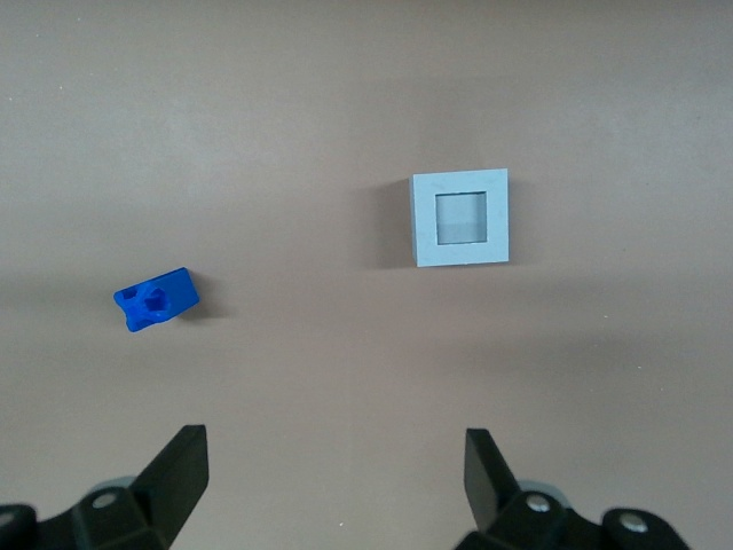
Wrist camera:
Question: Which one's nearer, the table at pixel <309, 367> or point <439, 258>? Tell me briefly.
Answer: Of the table at pixel <309, 367> and point <439, 258>, the lower depth value goes to point <439, 258>.

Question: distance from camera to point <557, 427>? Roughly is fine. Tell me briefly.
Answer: Point <557, 427> lies at roughly 22 in from the camera.

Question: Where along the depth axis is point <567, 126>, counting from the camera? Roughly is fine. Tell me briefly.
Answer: Point <567, 126> sits 19 in from the camera.

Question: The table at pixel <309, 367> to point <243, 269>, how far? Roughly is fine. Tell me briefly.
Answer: Between the table at pixel <309, 367> and point <243, 269>, the distance is 6 in.

